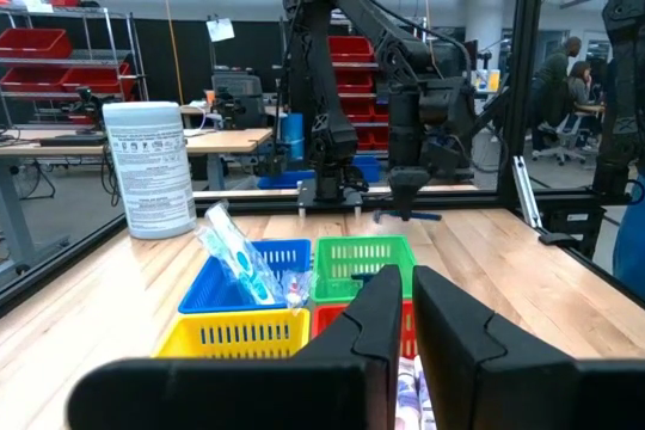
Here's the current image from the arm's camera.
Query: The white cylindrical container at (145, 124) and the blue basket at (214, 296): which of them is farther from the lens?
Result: white cylindrical container
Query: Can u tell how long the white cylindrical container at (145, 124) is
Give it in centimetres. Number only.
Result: 21.2
